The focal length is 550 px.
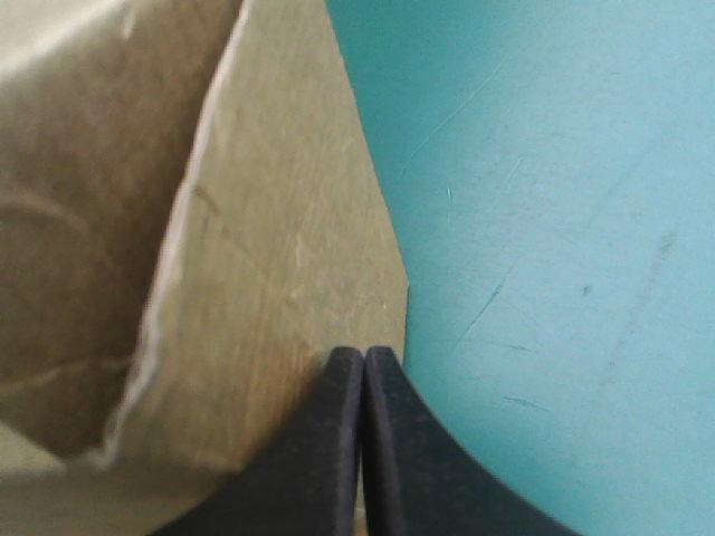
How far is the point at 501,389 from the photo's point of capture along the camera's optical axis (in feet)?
0.768

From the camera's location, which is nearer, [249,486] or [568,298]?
[249,486]

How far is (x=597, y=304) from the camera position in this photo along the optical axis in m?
0.236

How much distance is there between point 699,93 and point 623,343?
12.1 cm

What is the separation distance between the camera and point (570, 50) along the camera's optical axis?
0.273m

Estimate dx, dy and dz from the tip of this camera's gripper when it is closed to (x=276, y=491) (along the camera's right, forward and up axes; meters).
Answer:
(-0.011, -0.055, 0.002)

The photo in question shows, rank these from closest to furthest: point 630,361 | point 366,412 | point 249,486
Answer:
1. point 249,486
2. point 366,412
3. point 630,361

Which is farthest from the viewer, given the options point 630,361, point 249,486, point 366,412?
point 630,361

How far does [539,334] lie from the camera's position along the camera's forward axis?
0.237 metres

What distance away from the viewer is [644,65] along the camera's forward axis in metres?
0.262

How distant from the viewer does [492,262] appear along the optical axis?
25.1 cm

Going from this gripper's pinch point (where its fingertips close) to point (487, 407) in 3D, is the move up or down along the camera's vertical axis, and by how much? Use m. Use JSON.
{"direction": "down", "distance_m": 0.037}

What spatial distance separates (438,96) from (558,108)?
5.8 centimetres

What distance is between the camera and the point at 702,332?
0.224 meters

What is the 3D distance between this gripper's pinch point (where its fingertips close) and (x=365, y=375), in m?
0.019

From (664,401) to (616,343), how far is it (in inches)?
1.07

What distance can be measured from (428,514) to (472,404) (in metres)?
0.180

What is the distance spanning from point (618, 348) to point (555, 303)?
0.030m

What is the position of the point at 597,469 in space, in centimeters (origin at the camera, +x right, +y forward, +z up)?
(9.4, 21.8, -8.9)

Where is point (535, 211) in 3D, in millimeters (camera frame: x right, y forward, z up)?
(82, 254, 14)

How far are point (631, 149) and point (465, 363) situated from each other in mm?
123

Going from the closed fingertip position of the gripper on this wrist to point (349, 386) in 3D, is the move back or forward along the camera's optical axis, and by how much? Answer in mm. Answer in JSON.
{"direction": "back", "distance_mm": 24}

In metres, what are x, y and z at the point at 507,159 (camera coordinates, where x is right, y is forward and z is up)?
(0.072, 0.265, 0.040)

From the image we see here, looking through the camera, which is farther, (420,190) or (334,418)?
(420,190)

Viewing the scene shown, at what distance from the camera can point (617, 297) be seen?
0.234m

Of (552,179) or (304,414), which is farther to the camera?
(552,179)

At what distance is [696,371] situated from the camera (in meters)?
0.220
